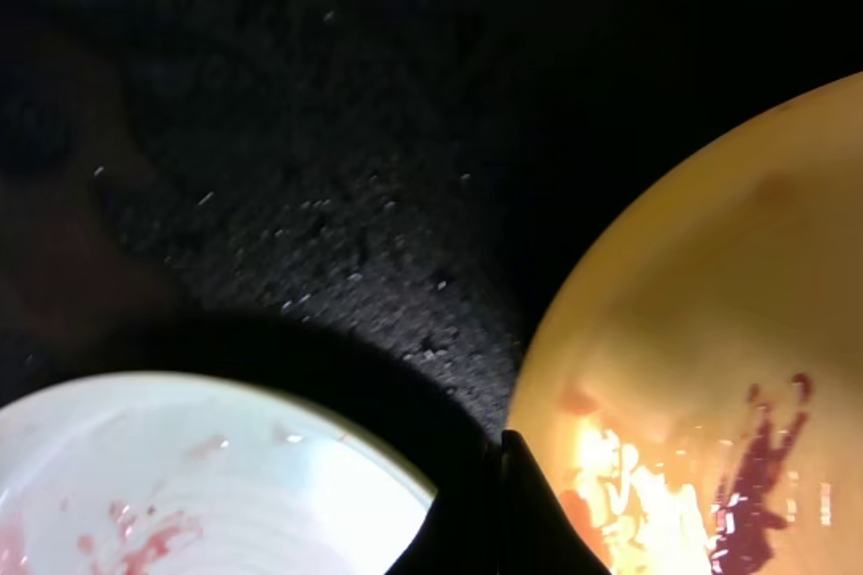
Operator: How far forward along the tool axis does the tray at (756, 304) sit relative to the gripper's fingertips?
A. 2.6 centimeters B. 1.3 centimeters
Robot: A
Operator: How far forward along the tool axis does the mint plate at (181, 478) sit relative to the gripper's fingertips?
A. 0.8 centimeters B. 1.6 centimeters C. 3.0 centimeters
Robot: C
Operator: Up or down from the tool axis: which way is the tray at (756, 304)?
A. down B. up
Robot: B
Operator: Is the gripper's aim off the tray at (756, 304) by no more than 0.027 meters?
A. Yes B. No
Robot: B
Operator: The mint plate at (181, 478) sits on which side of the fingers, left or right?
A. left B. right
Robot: A
